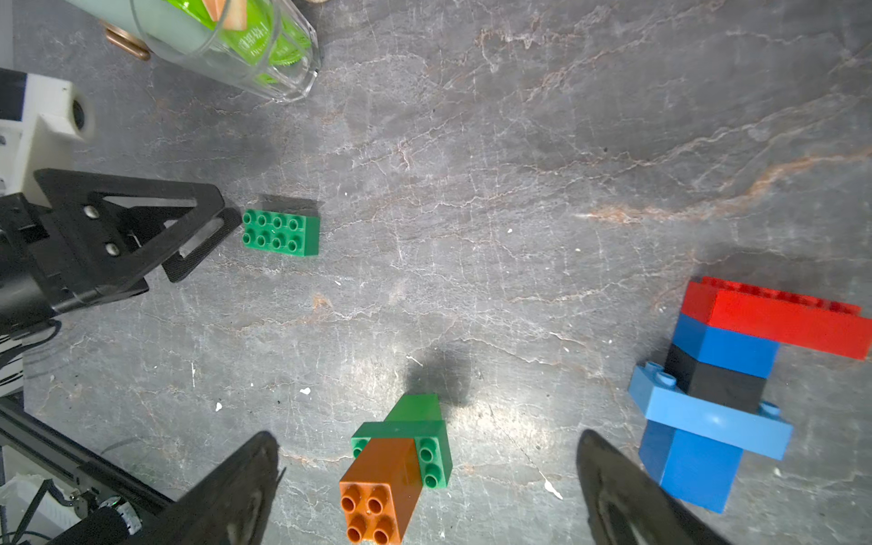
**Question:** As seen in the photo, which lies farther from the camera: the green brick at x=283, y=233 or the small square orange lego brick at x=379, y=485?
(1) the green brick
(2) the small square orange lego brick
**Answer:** (1)

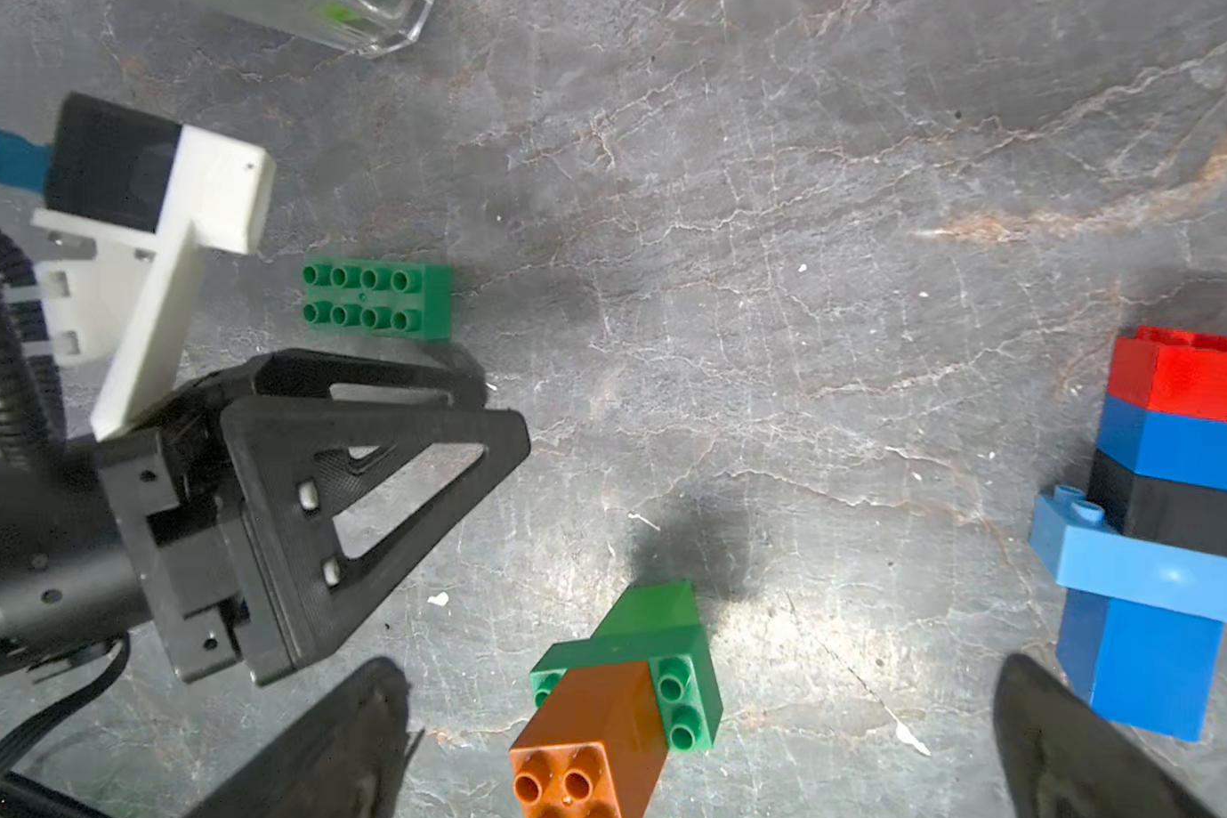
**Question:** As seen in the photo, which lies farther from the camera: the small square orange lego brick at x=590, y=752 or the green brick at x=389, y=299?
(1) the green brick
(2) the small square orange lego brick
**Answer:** (1)

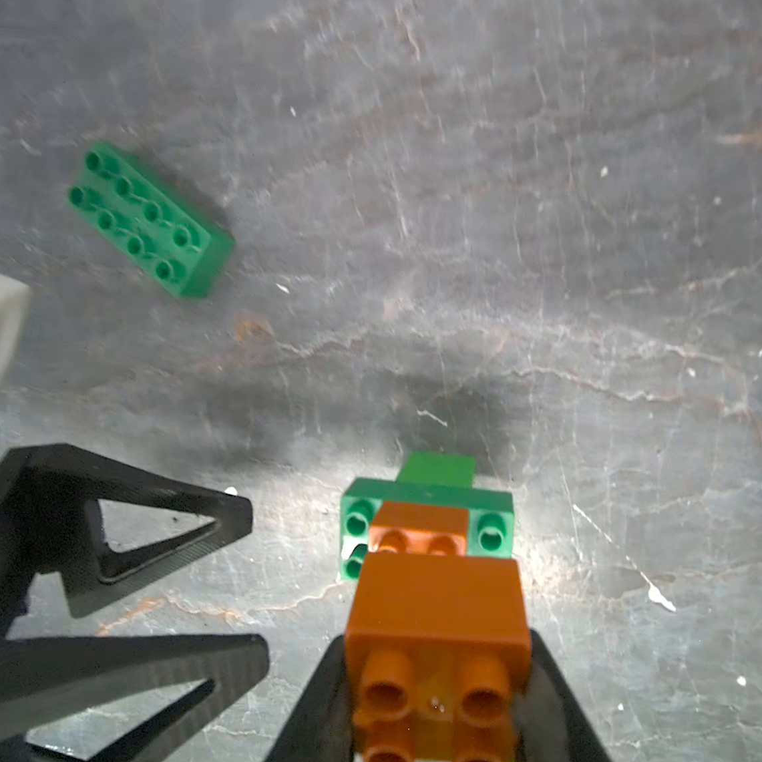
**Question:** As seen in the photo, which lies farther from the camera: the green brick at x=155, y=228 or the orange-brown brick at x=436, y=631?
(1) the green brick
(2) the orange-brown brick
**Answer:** (1)

